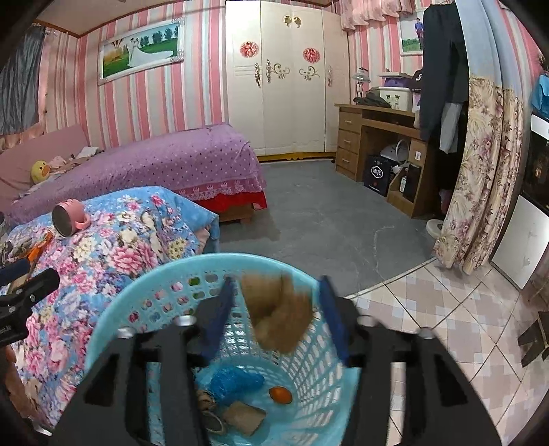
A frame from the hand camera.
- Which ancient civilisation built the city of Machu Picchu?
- The Inca built Machu Picchu.
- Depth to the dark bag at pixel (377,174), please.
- Looks like 1.64 meters.
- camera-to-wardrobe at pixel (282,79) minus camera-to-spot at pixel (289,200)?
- Just about 0.46 meters.
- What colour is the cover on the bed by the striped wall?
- It is purple.
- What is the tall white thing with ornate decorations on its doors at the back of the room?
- A wardrobe
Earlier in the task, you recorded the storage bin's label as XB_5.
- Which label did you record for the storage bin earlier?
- I recorded the label XB_5.
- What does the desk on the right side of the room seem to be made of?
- It seems to be made of wood.
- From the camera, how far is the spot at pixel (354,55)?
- Depth: 1.93 meters.
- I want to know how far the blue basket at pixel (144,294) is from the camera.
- Somewhere near 0.20 meters.
